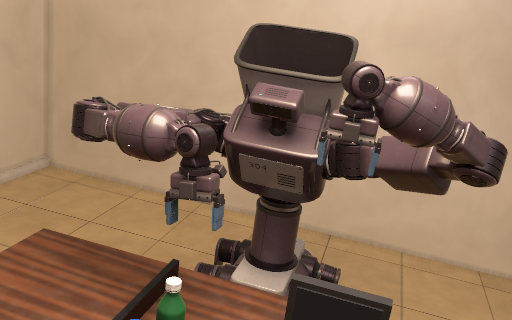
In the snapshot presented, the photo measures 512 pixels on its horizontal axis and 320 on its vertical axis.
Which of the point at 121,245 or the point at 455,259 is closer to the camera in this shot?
the point at 121,245

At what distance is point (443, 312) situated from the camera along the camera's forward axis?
2.642 metres

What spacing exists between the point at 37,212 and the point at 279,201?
2167 millimetres

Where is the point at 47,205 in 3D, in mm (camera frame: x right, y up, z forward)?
(-1430, -312, 3260)

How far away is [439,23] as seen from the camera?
2.864 m

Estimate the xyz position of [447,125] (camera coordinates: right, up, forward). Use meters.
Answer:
(0.373, 0.067, 0.926)

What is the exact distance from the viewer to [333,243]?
10.768 ft

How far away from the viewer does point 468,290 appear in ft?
9.549

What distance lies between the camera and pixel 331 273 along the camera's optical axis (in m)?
1.818

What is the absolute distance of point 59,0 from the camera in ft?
11.669

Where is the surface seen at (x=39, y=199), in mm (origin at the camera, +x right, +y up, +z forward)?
(-1518, -277, 3332)

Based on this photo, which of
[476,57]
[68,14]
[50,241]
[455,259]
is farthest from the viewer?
[68,14]

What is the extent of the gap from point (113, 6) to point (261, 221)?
247.1 centimetres

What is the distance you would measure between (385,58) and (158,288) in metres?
2.341

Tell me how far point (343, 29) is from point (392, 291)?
5.378ft

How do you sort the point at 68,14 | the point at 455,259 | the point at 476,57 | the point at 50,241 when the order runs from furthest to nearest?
the point at 68,14 > the point at 455,259 > the point at 476,57 > the point at 50,241

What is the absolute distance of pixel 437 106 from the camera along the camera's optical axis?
2.990 feet

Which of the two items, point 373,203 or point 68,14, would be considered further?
point 68,14

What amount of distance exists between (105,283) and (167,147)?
1.375ft

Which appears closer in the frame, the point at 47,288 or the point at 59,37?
the point at 47,288

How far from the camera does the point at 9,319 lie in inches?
39.83

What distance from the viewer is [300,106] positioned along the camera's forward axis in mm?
1291

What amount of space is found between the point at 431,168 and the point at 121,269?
2.698ft
